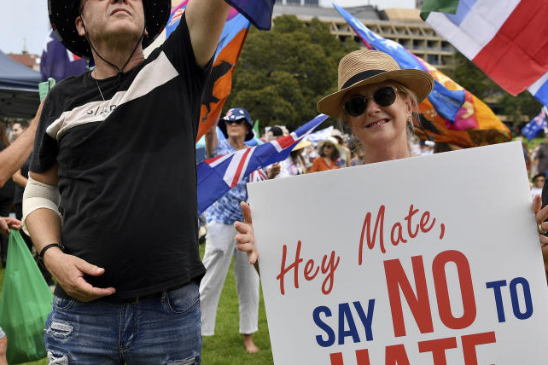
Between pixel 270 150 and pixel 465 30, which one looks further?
pixel 270 150

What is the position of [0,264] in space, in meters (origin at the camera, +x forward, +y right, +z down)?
(9.77, -4.21, 1.27)

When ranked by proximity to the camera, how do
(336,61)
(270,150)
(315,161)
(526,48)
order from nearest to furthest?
(526,48), (270,150), (315,161), (336,61)

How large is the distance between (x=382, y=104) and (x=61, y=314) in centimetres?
120

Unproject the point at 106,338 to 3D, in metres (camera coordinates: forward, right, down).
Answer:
(1.86, -0.49, 0.46)

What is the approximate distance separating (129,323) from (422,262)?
873mm

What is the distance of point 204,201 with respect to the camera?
4.33 meters

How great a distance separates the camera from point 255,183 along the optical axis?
185 centimetres

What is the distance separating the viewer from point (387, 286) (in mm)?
1841

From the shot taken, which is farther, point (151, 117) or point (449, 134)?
point (449, 134)

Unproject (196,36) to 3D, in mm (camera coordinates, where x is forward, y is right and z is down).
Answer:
(1848, -222, -421)

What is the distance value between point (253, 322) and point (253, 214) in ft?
12.6

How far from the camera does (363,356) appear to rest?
71.3 inches

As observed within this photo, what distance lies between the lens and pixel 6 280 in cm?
346

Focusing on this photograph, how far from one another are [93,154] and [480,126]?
379 centimetres

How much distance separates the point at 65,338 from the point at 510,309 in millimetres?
1292

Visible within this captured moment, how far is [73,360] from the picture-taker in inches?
73.4

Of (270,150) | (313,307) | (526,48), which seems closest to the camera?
(313,307)

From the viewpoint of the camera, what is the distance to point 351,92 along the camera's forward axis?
2.10m

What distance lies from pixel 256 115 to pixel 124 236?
38.6 metres

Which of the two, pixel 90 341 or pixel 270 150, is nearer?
pixel 90 341

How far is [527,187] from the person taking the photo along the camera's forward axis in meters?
1.84

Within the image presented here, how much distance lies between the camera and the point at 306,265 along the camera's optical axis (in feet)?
6.10
